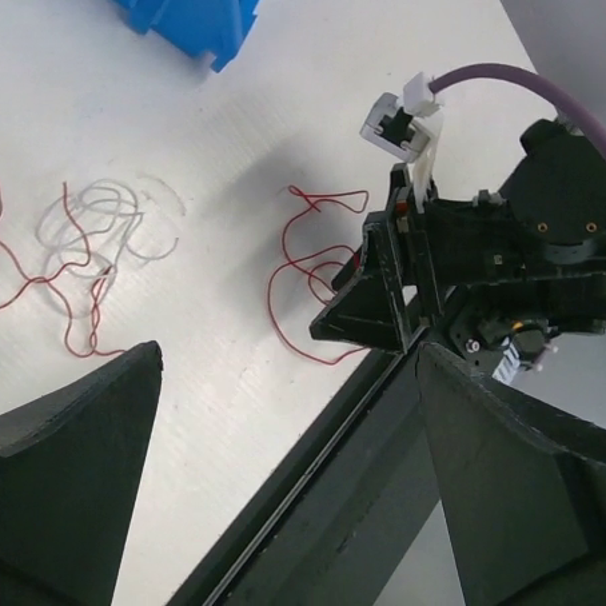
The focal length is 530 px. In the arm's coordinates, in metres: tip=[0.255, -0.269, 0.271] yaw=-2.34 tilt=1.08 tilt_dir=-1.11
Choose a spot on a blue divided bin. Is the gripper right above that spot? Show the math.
Blue divided bin: at (199, 6)
Where the gripper would land: (100, 347)
Offset right in the picture ~ 0.042 m
Offset up in the picture ~ 0.226 m
Picture right, in the arm's axes = (cos(yaw), sin(yaw)) = (cos(-2.34), sin(-2.34)) = (-0.696, -0.718)
Picture up, in the arm's axes = (-sin(yaw), cos(yaw)) = (0.718, -0.696)
Move = offset right * picture right + offset up * picture up = 0.042 * (-0.696, -0.718) + 0.226 * (0.718, -0.696) = (0.133, -0.187) m
Goal = tip + move = (0.255, -0.269) + (0.133, -0.187) = (0.388, -0.456) m
Length of the move = sqrt(0.133**2 + (-0.187)**2) = 0.229 m
Lined up (within 0.02 m)? 0.229 >= 0.02, so no
